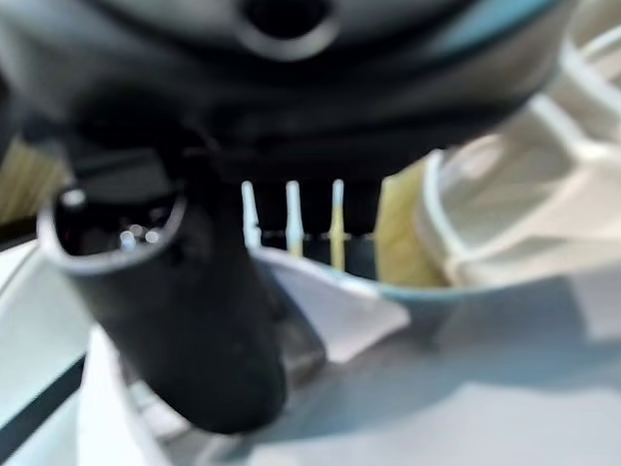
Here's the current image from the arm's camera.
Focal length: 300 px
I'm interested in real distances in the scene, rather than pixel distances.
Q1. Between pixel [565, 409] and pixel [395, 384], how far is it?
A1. 5 cm

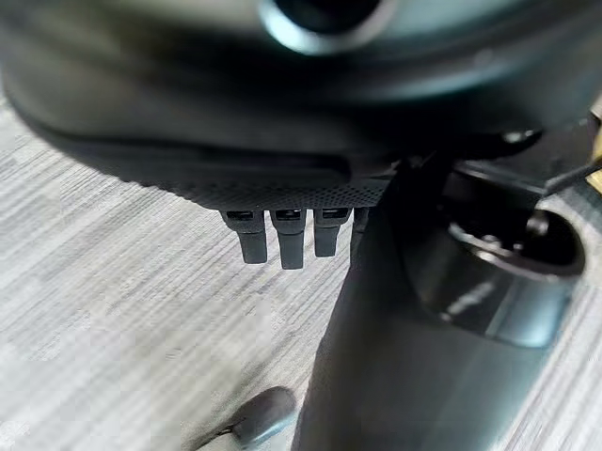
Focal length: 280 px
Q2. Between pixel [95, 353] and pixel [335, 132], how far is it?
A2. 60 cm

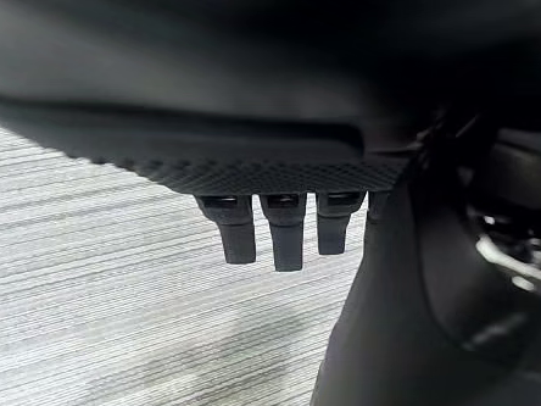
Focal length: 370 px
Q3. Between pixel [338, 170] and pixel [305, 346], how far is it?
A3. 49 cm

